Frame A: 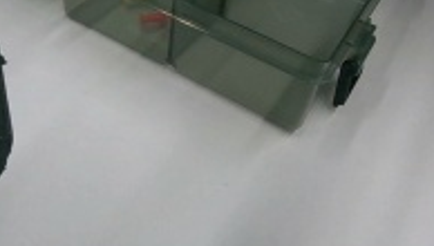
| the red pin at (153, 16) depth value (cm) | 20.4 |
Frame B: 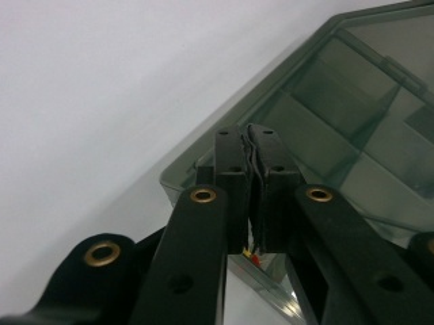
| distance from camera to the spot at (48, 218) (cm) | 16.4 |
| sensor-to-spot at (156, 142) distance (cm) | 20.0 |
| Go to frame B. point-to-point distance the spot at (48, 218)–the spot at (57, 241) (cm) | 1.4 |
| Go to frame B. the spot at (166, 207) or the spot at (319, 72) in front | spot at (166, 207) |
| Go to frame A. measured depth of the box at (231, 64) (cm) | 19.8 |
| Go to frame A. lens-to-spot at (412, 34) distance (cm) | 26.9 |
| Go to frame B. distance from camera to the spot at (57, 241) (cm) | 16.0 |
